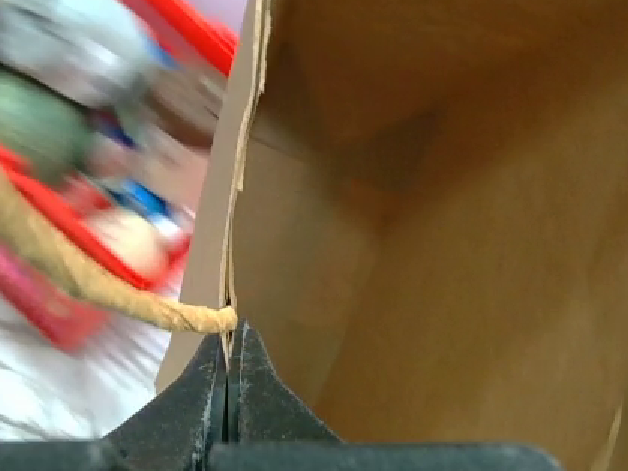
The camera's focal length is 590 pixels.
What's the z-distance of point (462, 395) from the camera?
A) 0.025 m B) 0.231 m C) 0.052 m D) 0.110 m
B
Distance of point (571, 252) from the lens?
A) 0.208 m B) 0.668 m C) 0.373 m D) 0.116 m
A
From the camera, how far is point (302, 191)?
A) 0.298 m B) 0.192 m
A
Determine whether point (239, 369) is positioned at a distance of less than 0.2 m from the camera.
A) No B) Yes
B
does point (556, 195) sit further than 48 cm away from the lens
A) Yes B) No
B
